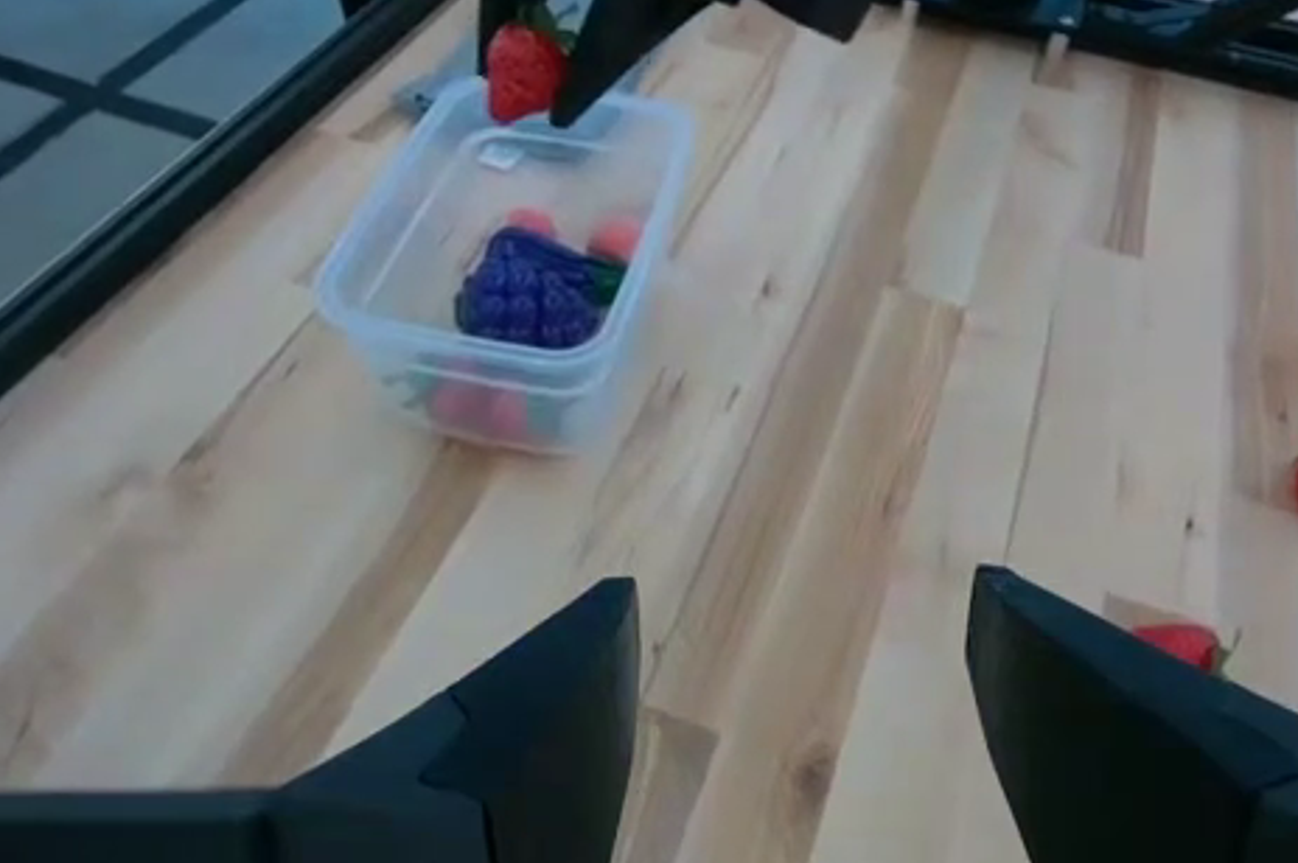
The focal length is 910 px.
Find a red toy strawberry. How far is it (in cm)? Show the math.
Location: (528, 49)
Endpoints: (511, 122), (539, 8)
Size in pixels = √((539 − 511)² + (122 − 8)²) = 117 px
True size ≈ 4.2 cm
Depth = focal length × true size ÷ size in pixels = 910 × 4.2 ÷ 117 = 32.7 cm
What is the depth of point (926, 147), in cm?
56.5
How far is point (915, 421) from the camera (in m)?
0.434
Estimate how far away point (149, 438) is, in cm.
40.3
